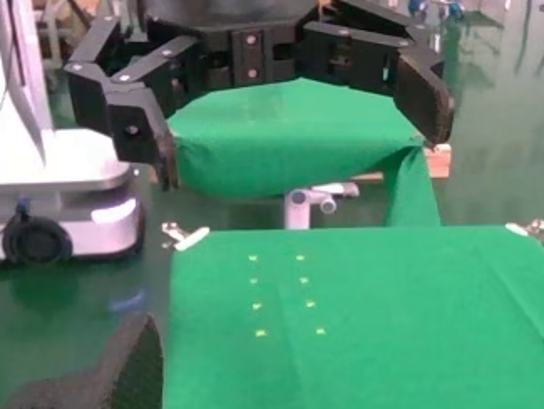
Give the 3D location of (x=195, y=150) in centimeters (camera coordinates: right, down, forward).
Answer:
(-15.1, -10.5, 151.6)

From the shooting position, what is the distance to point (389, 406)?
2.578 ft

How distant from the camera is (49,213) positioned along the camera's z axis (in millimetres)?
2098

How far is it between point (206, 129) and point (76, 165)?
69.4cm

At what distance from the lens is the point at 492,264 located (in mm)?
1061

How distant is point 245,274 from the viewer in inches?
41.32

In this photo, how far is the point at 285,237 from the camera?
1.150m

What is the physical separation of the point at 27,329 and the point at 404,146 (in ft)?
3.401

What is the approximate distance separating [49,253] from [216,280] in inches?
48.22

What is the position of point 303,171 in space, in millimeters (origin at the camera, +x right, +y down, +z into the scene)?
(69, -65, 1544)

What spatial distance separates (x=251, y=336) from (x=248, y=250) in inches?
8.71

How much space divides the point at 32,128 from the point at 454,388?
153.9 centimetres

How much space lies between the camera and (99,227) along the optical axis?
6.959 feet

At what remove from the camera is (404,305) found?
967 millimetres

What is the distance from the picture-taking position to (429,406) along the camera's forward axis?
30.84 inches

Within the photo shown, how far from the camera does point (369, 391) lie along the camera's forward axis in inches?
31.92

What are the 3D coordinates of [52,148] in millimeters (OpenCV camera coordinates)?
(-621, -153, 2194)
